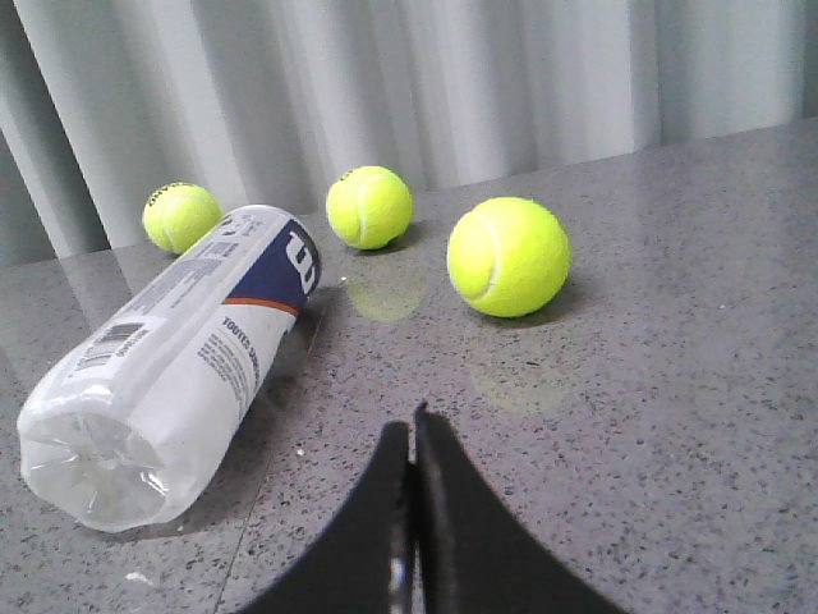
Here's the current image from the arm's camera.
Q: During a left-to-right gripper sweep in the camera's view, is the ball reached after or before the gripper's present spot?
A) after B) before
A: A)
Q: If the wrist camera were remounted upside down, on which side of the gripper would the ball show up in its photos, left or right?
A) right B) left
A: B)
